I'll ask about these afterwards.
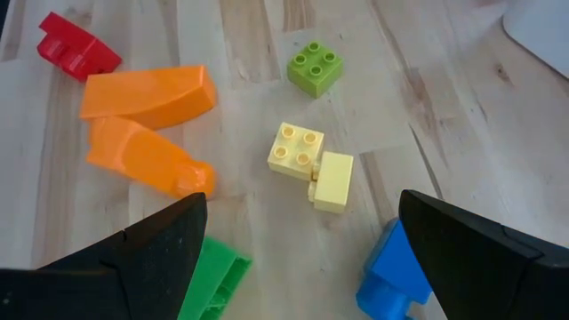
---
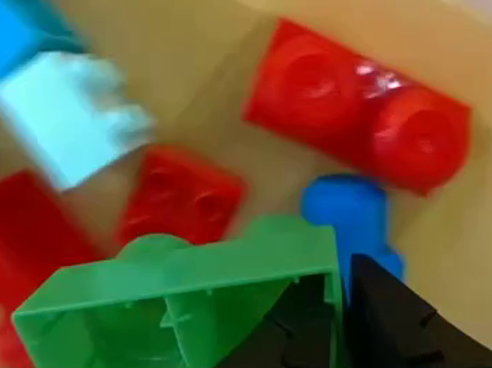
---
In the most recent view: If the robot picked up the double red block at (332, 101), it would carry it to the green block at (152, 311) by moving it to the left in the frame.
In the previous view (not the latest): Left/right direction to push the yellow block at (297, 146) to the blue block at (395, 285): right.
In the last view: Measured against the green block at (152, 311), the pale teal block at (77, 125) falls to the left in the image.
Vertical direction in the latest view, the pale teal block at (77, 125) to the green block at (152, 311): down.
